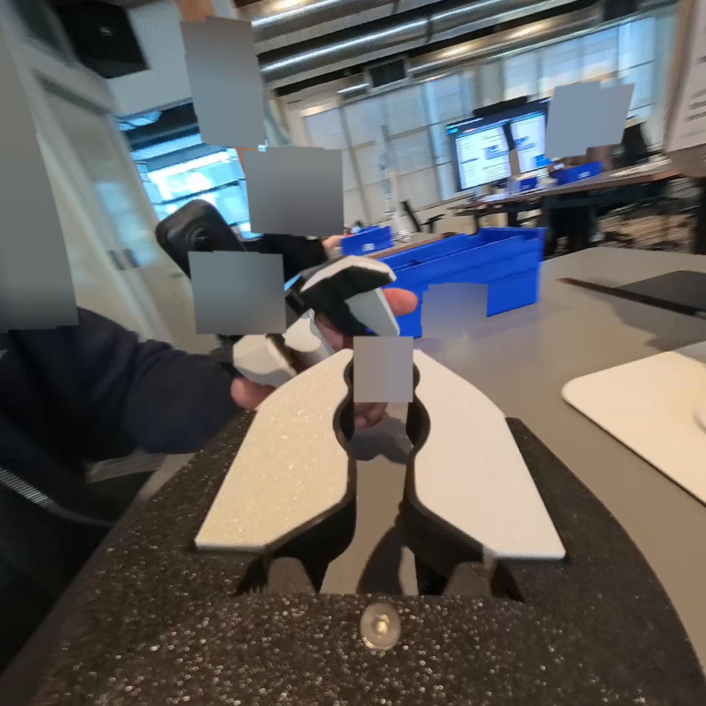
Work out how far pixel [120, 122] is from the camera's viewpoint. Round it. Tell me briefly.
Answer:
4.1m.
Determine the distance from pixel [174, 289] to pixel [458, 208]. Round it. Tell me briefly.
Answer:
Estimated: 3.6m.
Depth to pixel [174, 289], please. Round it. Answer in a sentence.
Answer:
That's 4.0m.
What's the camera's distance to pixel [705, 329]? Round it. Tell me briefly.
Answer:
Somewhere near 0.3m.
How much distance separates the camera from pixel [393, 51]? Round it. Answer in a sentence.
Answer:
It's about 4.7m away.
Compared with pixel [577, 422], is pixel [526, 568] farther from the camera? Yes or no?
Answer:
no
